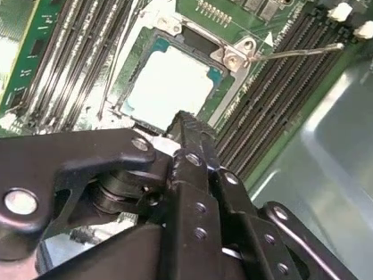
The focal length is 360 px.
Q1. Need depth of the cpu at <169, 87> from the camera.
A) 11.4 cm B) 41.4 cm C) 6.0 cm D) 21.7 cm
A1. D)

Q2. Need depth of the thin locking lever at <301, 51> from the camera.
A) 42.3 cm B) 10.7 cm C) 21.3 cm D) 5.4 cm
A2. C)

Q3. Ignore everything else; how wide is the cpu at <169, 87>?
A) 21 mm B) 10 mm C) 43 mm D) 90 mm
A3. C)

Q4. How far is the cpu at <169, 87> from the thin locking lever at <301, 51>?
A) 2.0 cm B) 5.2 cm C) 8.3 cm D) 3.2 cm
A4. C)

